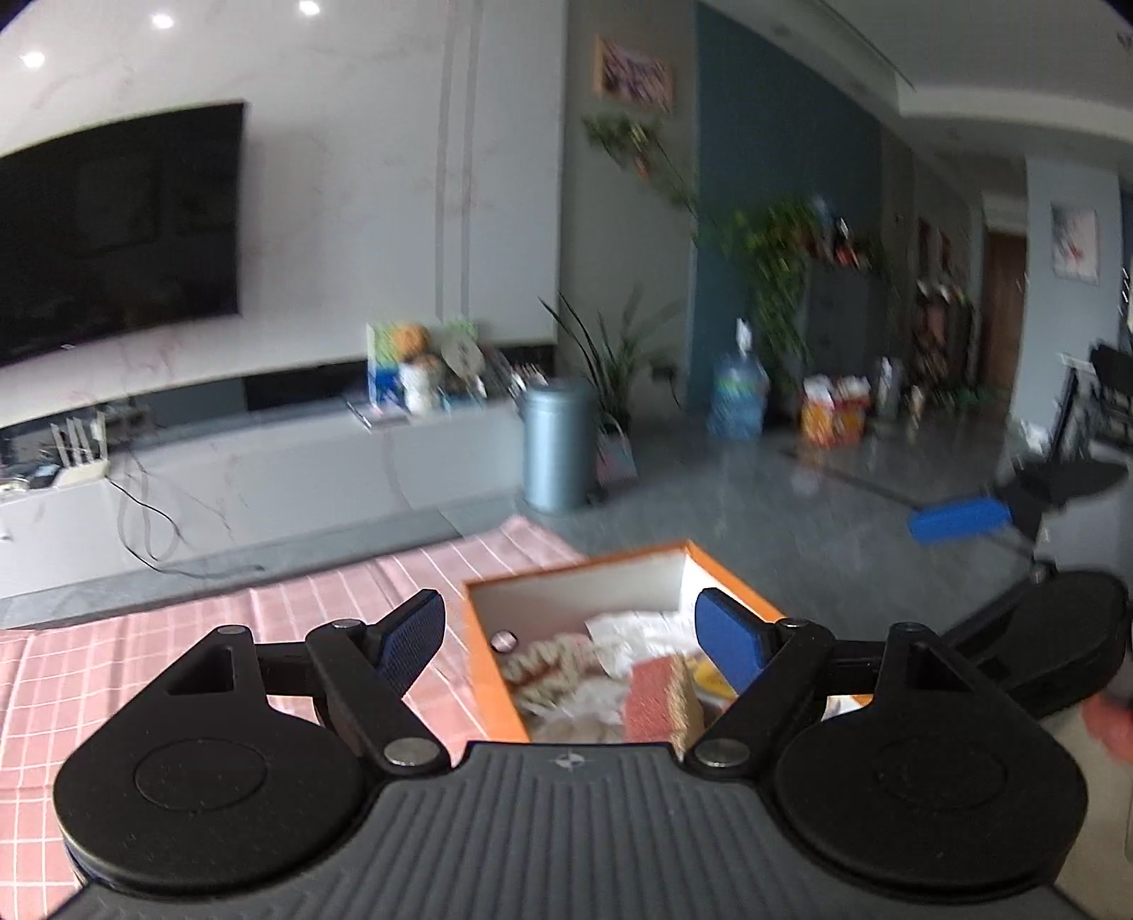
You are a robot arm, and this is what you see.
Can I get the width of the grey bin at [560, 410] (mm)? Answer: It's about 233mm across.
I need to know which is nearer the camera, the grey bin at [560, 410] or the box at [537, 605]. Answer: The box is in front.
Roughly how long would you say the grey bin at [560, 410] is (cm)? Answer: About 43.4cm.
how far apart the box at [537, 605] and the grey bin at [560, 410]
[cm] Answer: They're about 124.6cm apart.
